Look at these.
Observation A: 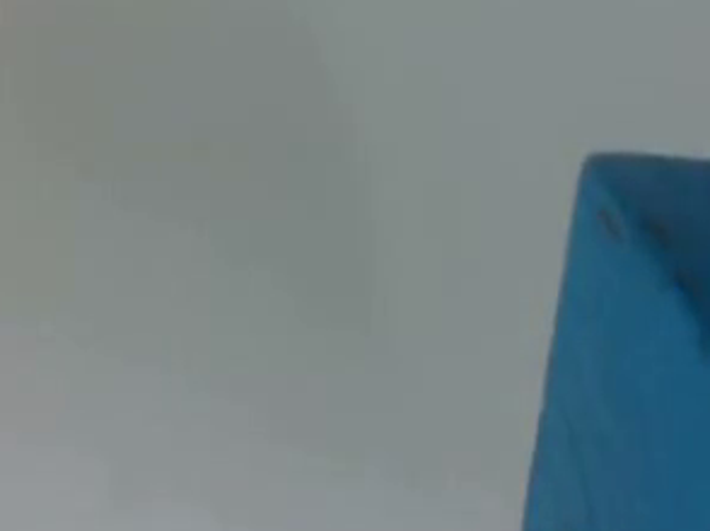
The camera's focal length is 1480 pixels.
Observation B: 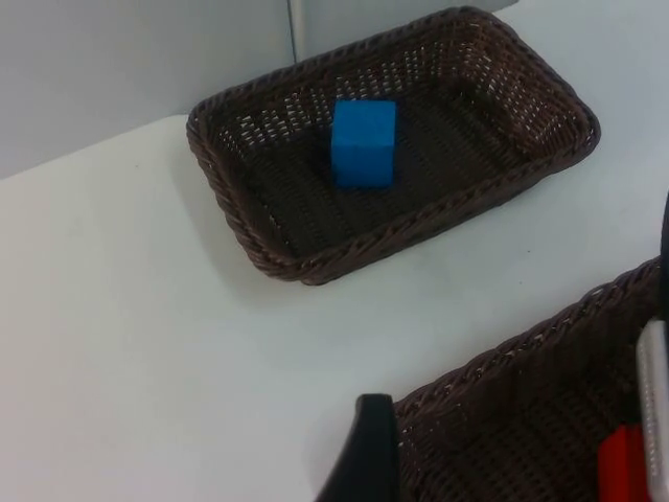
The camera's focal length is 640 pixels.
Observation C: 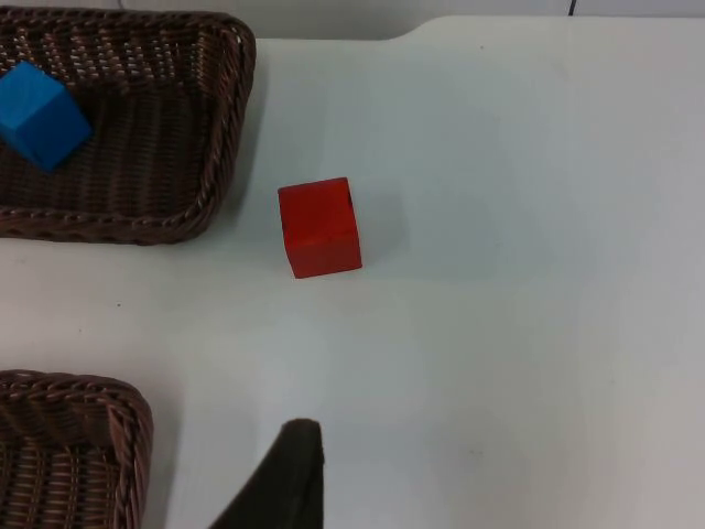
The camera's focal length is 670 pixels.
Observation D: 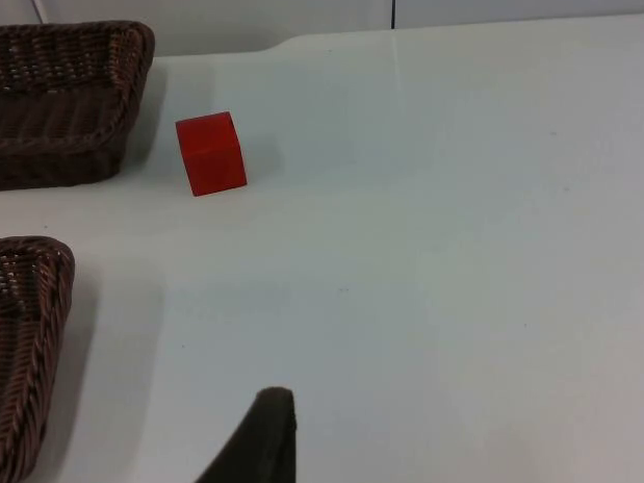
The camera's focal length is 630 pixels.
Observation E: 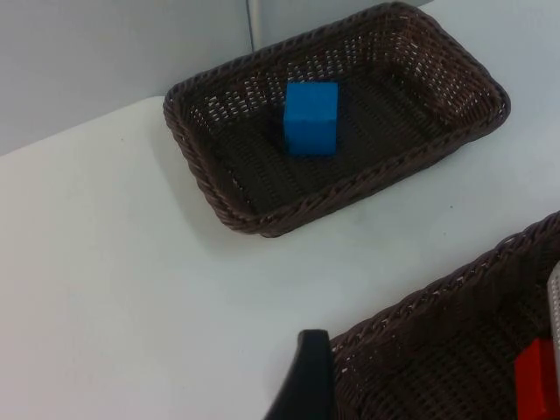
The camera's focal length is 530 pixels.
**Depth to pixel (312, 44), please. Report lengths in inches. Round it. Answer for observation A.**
13 inches

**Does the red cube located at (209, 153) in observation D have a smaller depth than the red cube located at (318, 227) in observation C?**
No

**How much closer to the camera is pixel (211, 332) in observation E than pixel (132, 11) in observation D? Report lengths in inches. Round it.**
10 inches

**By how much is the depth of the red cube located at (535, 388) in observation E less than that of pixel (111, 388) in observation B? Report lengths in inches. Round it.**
4 inches

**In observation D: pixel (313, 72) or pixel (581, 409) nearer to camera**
Pixel (581, 409)

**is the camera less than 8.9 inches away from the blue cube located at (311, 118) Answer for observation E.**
No

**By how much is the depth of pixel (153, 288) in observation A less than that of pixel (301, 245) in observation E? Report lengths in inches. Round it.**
7 inches

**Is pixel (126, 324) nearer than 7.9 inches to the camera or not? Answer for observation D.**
No

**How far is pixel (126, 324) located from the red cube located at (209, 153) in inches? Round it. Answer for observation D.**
6 inches

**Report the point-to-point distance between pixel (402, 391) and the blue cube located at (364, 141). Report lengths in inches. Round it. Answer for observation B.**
8 inches

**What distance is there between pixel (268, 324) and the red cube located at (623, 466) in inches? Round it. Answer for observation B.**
10 inches

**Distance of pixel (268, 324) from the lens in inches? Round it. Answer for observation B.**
19 inches

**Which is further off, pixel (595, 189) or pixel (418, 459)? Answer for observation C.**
Pixel (595, 189)

